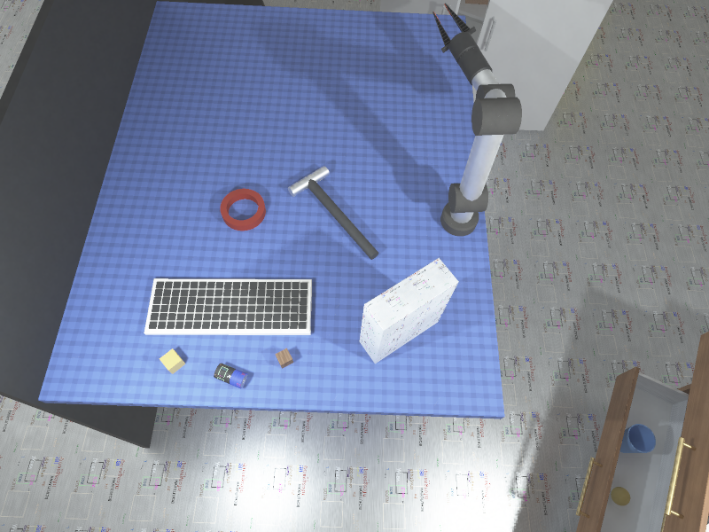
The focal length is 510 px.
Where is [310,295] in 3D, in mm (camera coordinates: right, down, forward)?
(-99, 67, 1157)

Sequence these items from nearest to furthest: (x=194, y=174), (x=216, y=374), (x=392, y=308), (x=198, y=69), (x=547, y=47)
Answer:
(x=392, y=308) → (x=216, y=374) → (x=194, y=174) → (x=198, y=69) → (x=547, y=47)

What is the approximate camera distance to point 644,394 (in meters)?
1.650

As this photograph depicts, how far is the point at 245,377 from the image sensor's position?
3.502 ft

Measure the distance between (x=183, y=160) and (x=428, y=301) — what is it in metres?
0.773

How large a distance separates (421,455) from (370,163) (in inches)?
38.48

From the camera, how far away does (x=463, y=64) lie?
1.255 m

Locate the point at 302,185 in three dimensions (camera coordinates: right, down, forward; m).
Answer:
(-0.129, -0.199, 1.276)

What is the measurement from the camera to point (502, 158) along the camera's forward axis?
88.71 inches

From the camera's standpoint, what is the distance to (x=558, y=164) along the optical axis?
2.248 m

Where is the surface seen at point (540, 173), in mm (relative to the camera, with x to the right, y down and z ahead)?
(804, -401, 2224)

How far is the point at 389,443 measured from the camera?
1.710 metres

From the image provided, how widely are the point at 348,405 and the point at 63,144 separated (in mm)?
827

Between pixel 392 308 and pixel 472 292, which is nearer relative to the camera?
pixel 392 308

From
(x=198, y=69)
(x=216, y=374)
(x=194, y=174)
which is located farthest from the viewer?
(x=198, y=69)

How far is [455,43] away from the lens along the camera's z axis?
126.4 centimetres

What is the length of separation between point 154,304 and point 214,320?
14.1 cm

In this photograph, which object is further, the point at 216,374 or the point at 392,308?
the point at 216,374

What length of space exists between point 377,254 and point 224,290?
361 millimetres

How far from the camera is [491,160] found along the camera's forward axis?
1.038m

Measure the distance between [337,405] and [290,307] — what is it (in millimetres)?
238

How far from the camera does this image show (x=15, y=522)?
157.3 cm

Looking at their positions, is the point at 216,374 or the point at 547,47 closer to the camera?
the point at 216,374
